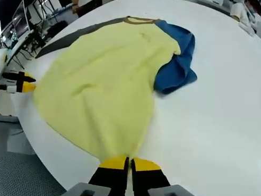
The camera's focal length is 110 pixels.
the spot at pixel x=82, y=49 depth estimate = 27 cm
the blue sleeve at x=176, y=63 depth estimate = 19 cm
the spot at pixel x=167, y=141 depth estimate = 14 cm
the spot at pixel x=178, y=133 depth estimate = 14 cm
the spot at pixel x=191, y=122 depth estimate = 15 cm
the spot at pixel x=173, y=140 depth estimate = 14 cm
